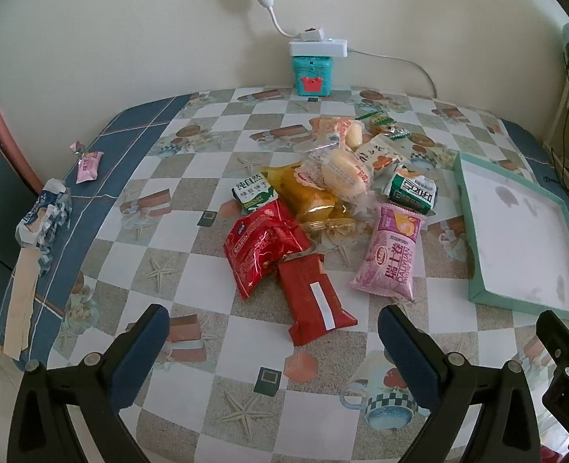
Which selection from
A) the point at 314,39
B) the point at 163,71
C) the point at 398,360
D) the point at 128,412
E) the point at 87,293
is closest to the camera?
the point at 398,360

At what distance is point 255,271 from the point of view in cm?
22.8

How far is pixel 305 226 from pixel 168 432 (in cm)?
25.0

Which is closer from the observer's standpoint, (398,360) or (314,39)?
(398,360)

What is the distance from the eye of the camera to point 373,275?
212 mm

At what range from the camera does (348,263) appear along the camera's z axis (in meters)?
0.251

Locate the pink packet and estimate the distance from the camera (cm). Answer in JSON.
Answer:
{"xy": [391, 254], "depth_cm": 21.3}

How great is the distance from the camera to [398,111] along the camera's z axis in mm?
423

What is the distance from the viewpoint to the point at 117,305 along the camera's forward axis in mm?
236

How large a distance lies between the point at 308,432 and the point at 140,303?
0.726 ft

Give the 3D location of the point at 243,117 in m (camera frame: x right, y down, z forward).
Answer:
(-0.076, -0.219, 0.434)

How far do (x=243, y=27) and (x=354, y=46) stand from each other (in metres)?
0.246

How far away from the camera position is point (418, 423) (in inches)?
5.78

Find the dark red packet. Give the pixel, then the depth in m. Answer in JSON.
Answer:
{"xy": [313, 301], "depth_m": 0.205}

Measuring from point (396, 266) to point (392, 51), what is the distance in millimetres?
491

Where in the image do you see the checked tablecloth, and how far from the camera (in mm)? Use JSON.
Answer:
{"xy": [176, 249], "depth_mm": 276}

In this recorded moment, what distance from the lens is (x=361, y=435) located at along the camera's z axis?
15.0cm

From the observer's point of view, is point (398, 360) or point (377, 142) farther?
point (377, 142)

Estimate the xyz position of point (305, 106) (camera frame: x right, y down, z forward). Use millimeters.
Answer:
(45, -246, 443)

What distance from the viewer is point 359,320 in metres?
0.215
